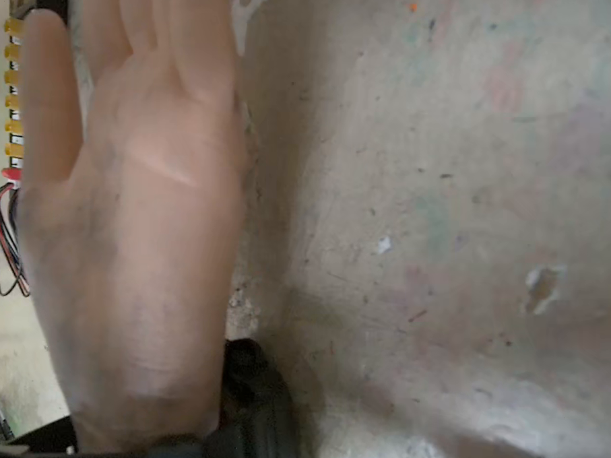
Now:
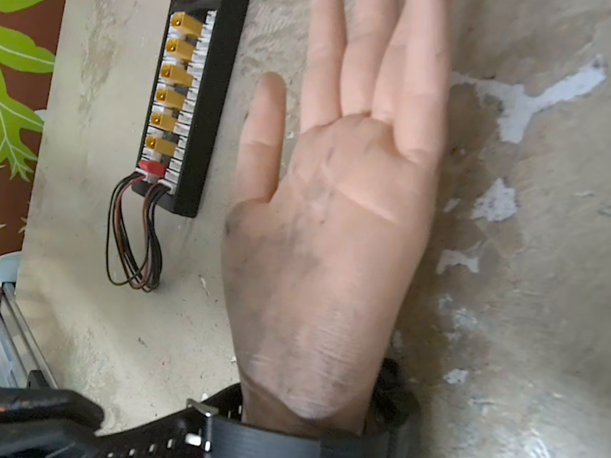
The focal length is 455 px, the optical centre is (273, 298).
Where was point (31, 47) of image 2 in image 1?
out of view
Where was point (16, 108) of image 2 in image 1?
out of view
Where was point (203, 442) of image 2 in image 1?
moved
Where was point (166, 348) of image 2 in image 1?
hidden
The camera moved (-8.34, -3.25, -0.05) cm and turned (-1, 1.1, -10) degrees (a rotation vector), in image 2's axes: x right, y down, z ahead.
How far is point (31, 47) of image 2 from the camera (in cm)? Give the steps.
In image 1: out of view, so can't triangulate
Depth by eye ≈ 57.2 cm
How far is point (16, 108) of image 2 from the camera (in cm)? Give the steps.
In image 1: out of view, so can't triangulate
Depth by eye ≈ 58.6 cm
